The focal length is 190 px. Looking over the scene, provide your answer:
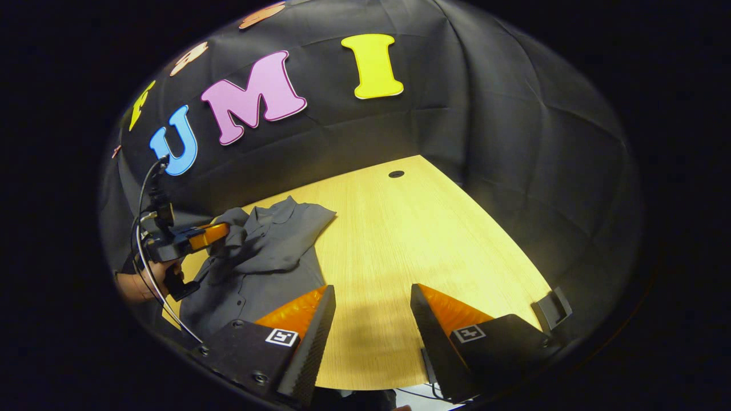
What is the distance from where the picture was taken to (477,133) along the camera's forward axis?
1.664 ft

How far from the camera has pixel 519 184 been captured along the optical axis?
42.4cm

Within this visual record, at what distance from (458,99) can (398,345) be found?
0.78m

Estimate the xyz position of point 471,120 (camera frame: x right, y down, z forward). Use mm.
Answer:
(378, -368, 508)

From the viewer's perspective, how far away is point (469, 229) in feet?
1.00

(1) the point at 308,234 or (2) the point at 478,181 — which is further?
(2) the point at 478,181

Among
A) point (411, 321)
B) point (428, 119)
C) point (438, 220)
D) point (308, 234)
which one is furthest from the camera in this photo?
point (428, 119)

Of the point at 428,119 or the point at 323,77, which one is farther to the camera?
the point at 428,119

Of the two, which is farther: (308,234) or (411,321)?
(308,234)

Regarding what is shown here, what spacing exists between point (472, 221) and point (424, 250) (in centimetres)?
12.3

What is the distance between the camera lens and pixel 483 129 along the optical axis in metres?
0.47

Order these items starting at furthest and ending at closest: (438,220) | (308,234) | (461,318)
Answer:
(308,234)
(438,220)
(461,318)

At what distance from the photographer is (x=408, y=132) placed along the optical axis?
1.960 feet

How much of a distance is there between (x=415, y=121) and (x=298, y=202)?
0.52 metres

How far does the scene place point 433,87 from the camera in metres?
0.46

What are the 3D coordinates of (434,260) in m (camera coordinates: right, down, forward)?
(0.111, 0.093, 0.278)

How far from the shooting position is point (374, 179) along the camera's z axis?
58.6 centimetres

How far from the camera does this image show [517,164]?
40.6 cm

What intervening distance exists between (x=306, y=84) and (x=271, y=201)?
0.52 m

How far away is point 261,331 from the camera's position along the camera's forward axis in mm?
62

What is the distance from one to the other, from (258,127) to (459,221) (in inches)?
26.24

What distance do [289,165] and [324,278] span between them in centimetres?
50.8

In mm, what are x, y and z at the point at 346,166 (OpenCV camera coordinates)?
(-75, -188, 675)
